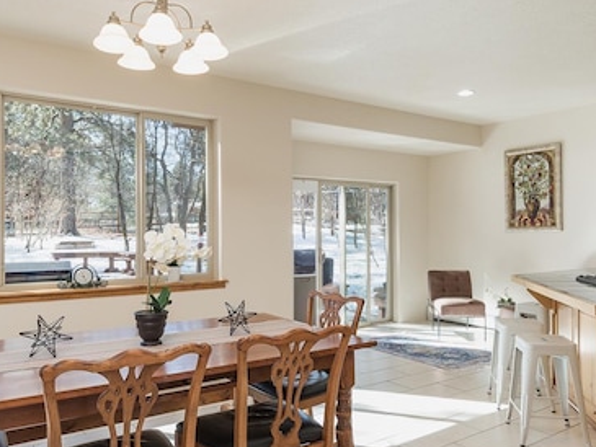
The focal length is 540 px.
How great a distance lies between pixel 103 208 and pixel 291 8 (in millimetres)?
2176

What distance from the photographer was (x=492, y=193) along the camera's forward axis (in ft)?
22.8

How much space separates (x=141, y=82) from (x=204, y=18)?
1.04m

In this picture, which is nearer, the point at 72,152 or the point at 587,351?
the point at 587,351

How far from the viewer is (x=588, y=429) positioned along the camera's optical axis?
3245 millimetres

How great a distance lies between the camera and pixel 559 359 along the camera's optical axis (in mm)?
3761

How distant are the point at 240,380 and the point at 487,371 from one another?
3.64 meters

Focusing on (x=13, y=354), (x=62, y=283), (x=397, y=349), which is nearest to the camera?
(x=13, y=354)

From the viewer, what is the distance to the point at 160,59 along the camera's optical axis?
4411 millimetres

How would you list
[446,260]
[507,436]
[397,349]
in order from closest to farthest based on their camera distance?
[507,436], [397,349], [446,260]

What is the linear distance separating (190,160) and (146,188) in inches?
18.8

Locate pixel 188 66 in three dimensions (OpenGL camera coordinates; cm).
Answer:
(-52, 74, -263)

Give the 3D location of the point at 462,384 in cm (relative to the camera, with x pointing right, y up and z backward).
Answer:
(141, -138, -446)

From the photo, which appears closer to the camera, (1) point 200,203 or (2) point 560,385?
(2) point 560,385

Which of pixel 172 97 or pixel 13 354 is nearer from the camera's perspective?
pixel 13 354

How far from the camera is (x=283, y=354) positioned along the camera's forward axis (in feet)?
6.56

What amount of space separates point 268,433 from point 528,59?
12.3ft

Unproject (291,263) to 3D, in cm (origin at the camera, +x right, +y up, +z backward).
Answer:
(-6, -39, -512)

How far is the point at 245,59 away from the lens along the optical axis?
4385mm

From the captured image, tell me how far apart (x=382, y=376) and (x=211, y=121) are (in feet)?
9.04

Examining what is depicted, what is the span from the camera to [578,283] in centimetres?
376

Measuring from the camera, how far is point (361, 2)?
3.39m

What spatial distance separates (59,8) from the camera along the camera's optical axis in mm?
3462
